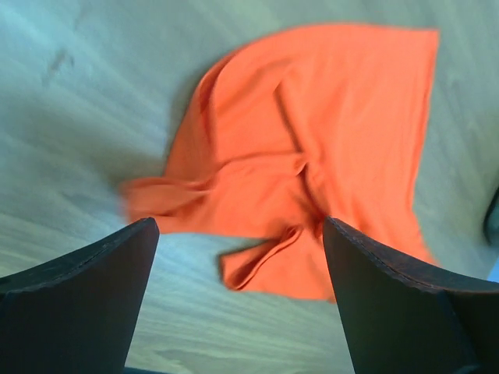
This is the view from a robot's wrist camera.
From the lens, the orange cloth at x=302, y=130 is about 0.275 m away.
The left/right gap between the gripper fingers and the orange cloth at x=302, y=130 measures 0.052 m to the right.
